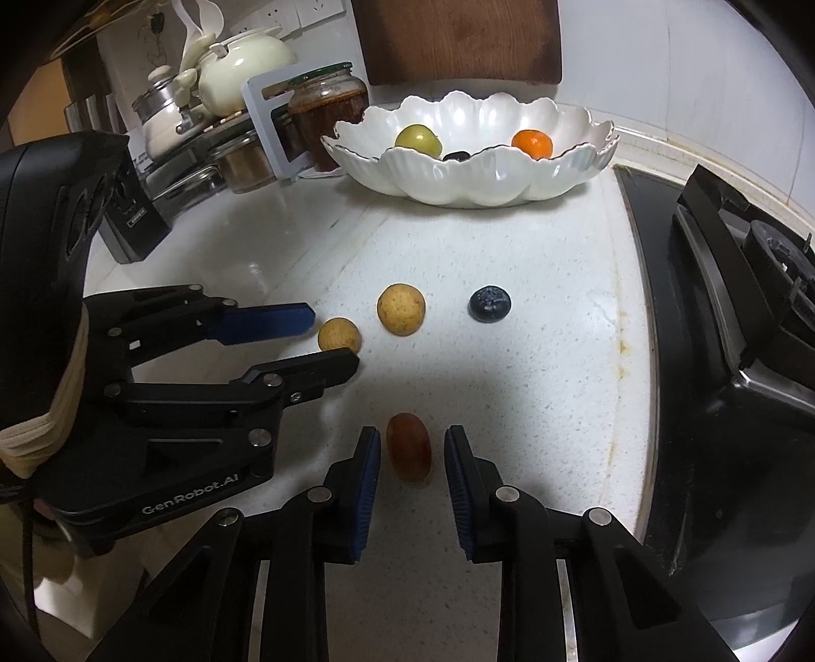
> If the camera focused exactly on the green fruit @ x=414, y=136, would the brown oval fruit @ x=408, y=440 be blurred because it lies behind the focus or in front of the focus?
A) in front of the focus
B) behind the focus
A
> In a re-render with exponential distance fog, which would show stronger contrast, the green fruit @ x=414, y=136 or the brown oval fruit @ x=408, y=440?
A) the green fruit
B) the brown oval fruit
B
